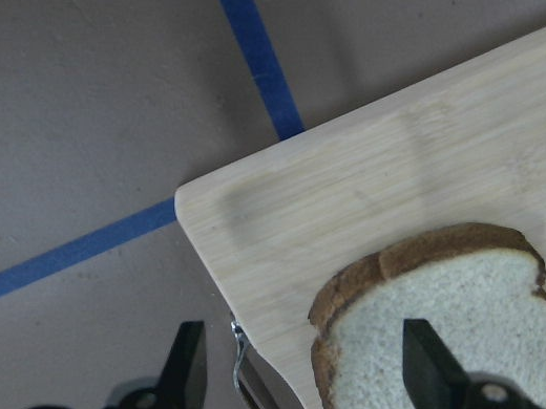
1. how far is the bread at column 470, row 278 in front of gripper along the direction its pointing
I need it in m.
0.025 m.
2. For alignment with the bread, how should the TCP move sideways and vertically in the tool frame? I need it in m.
Right by 0.065 m, up by 0.015 m.
